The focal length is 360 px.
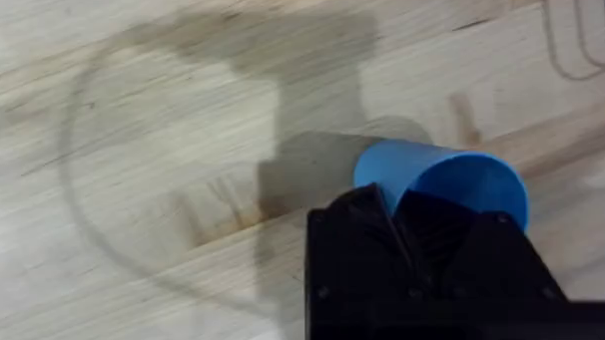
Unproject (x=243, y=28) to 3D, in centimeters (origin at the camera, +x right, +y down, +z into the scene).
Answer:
(-4.1, -9.7, 25.0)

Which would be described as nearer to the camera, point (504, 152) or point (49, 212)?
point (49, 212)

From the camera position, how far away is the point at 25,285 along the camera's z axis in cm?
26.0

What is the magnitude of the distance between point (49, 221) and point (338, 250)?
223 mm

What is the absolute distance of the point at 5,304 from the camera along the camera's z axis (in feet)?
0.852

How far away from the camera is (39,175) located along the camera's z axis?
9.74 inches

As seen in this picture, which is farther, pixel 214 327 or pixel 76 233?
pixel 214 327

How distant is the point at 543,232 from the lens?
32.2 cm

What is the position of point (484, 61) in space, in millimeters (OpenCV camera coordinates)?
(140, -83, 282)

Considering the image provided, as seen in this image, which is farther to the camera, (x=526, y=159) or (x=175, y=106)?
(x=526, y=159)

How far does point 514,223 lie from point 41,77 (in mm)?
286

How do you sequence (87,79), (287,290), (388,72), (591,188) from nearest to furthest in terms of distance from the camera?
(87,79) → (388,72) → (287,290) → (591,188)

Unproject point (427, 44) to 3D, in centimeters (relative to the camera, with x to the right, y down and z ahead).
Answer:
(9.3, -9.3, 27.2)

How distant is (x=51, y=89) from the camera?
23.9cm

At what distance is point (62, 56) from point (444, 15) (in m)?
0.266

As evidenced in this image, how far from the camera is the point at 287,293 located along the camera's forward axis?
0.963 feet

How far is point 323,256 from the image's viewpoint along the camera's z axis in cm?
13.9

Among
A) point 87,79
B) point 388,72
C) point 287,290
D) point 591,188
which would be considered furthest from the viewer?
point 591,188

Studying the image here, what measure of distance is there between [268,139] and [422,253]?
6.12 inches

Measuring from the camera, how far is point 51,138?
0.244 metres

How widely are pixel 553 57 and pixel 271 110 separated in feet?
0.744

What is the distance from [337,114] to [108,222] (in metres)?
0.185

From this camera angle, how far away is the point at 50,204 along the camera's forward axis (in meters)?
0.252
